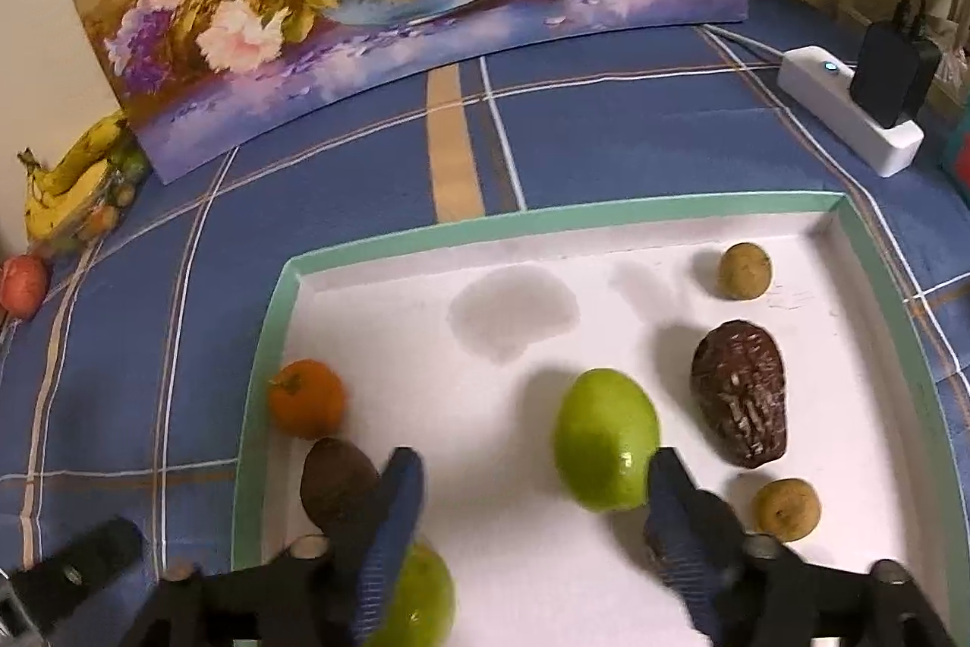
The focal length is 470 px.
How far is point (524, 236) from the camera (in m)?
0.21
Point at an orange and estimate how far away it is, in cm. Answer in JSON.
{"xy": [307, 399], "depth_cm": 17.8}
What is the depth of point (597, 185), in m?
0.24
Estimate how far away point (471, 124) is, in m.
0.28
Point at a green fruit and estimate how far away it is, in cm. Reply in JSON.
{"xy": [607, 430], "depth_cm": 14.7}
